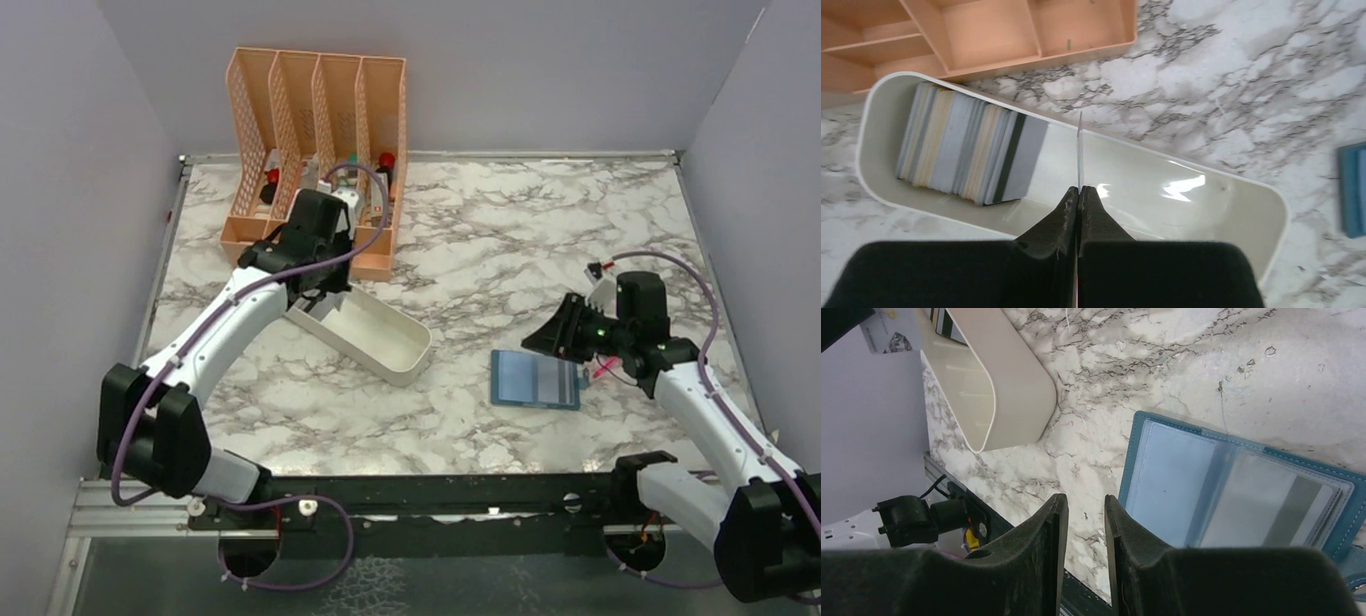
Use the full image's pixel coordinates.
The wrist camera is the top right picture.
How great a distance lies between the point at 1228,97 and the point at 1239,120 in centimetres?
2.7

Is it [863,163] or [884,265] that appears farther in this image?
[863,163]

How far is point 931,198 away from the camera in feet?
0.748

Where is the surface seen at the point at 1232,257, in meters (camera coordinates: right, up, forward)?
(0.016, -0.012, 0.033)

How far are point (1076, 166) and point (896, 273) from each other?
256mm

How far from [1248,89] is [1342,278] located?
0.832 ft

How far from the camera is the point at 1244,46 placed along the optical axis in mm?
279

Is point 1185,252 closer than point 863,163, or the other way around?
point 1185,252

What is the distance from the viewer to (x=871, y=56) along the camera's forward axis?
23.4 centimetres

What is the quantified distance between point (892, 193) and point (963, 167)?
55 mm

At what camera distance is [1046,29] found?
26.6cm

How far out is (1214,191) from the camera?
301 millimetres

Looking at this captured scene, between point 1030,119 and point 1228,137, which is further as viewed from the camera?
point 1228,137

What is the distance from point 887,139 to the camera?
22.5 cm

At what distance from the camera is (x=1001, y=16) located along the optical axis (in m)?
0.243

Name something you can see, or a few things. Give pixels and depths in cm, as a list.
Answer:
- white tray [1181,193]: 29.9 cm

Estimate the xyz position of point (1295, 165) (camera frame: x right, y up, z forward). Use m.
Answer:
(0.217, -0.009, 0.301)

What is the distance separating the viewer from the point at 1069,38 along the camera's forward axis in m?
0.269
